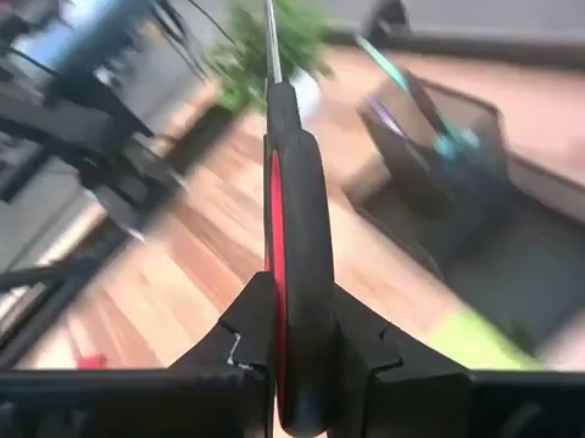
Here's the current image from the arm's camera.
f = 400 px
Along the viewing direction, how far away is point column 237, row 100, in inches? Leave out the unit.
19.6

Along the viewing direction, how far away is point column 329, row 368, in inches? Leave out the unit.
3.0

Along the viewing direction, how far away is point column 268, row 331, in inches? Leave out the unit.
2.8

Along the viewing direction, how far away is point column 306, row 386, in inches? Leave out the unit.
2.9

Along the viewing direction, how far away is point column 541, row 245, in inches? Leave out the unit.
12.9

